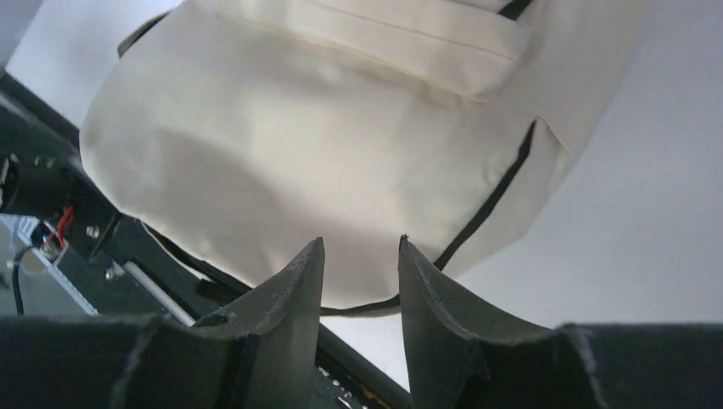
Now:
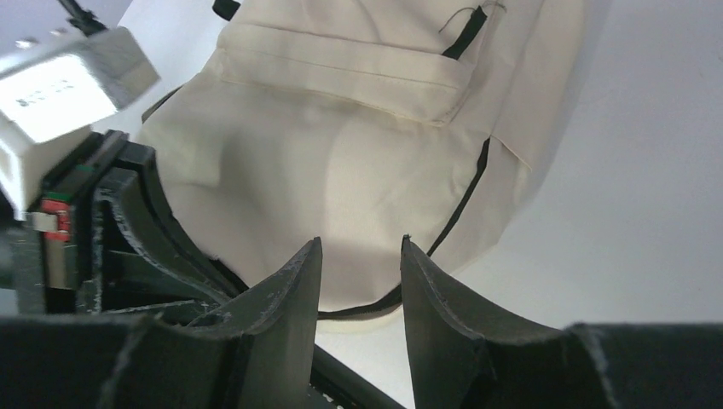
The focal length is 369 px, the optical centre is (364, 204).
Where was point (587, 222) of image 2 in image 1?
[616, 217]
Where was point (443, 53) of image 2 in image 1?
[500, 11]
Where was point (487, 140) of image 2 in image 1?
[533, 122]
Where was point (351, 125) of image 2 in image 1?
[376, 90]
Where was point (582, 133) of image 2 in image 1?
[625, 116]
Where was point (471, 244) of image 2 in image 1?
[498, 237]
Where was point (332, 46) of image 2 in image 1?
out of view
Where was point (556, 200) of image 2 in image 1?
[585, 189]
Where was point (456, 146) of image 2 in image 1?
[498, 128]
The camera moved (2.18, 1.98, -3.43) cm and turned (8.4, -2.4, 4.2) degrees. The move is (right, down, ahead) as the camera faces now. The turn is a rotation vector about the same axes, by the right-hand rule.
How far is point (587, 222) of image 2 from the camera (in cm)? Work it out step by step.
Match in image 1: (616, 217)
Lens distortion: small
With the camera's turn undone = (616, 217) rotated by (-8.4, 2.4, -4.2) degrees = (645, 253)
Shift in x = 645 - 587 = 58 px
Pixels from centre = 645 - 364 = 281 px
Depth = (focal length * move right - pixels from centre * move ahead) / shift = (369 * 2.18 - 281 * (-3.43)) / 58 = (804.42 - (-963.83)) / 58 = 1768.25 / 58 = 30.5 cm
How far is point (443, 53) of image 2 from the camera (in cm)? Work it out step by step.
Match in image 1: (500, 11)
Lens distortion: small
With the camera's turn undone = (500, 11) rotated by (-8.4, 2.4, -4.2) degrees = (496, 64)
Shift in x = 496 - 443 = 53 px
Pixels from centre = 496 - 364 = 132 px
Depth = (focal length * move right - pixels from centre * move ahead) / shift = (369 * 2.18 - 132 * (-3.43)) / 53 = (804.42 - (-452.76)) / 53 = 1257.18 / 53 = 23.7 cm
